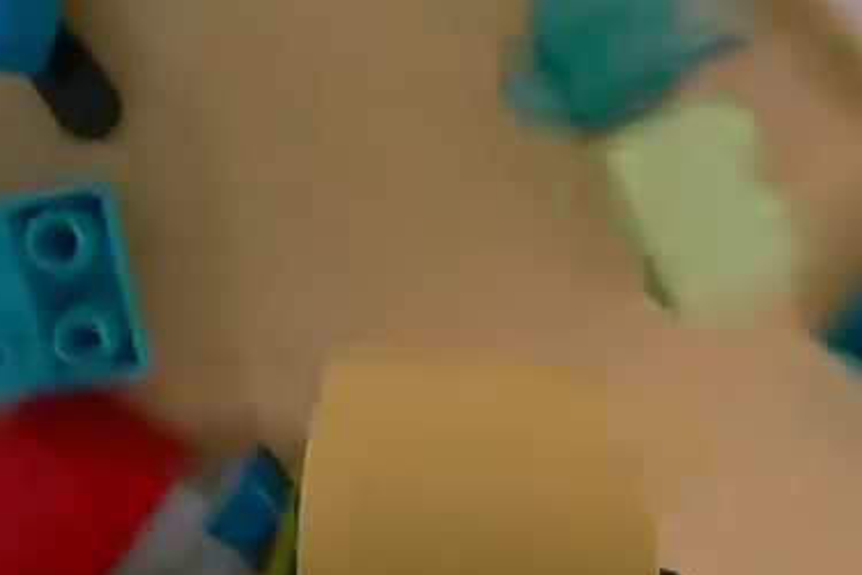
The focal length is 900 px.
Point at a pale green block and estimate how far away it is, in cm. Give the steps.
Position in the image: (713, 228)
Edges: (663, 111), (745, 309)
Apparent span = √((745 − 663)² + (309 − 111)²) = 214 px
Actual span ≈ 3.3 cm
Depth = focal length × actual span / apparent span = 900 × 3.3 / 214 = 13.9 cm
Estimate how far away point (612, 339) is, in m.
0.170
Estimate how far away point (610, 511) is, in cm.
8.1
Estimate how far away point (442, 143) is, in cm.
16.2
